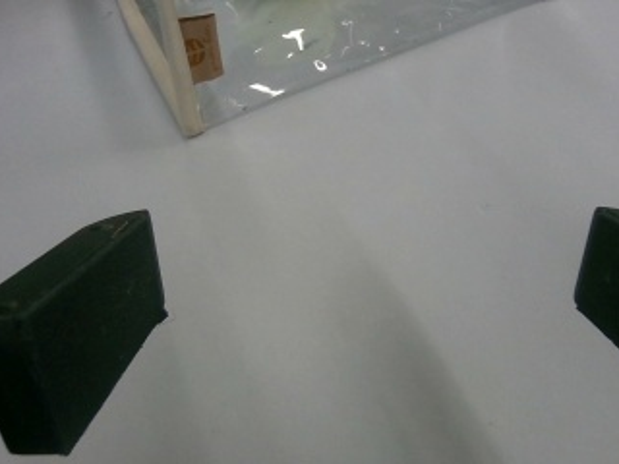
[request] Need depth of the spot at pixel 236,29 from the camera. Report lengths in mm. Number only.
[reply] 271
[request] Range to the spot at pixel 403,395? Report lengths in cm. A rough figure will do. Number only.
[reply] 15
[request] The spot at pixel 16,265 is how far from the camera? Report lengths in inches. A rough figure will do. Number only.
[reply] 8
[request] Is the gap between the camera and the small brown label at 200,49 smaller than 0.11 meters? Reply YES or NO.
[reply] NO.
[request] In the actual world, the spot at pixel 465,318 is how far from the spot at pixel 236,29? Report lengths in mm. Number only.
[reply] 224
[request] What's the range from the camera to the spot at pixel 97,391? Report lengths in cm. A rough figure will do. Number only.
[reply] 7
